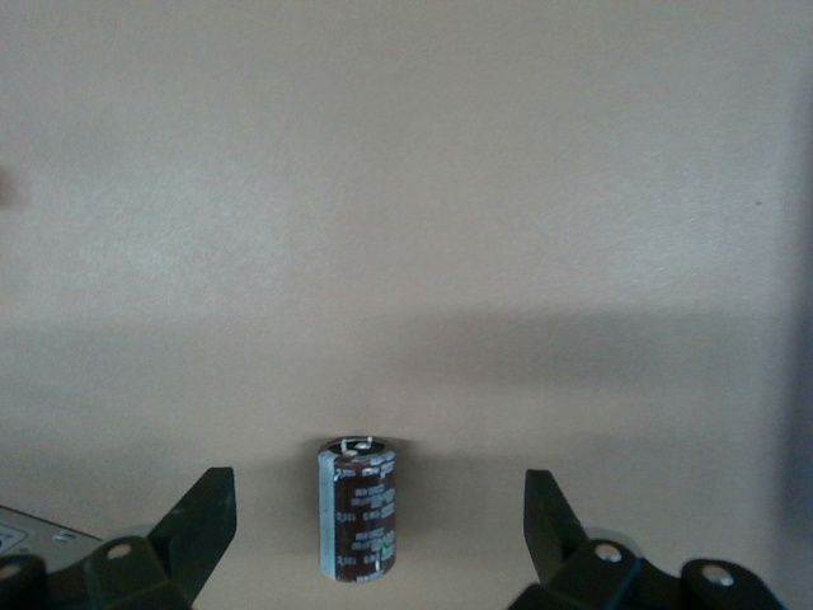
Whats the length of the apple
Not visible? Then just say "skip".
skip

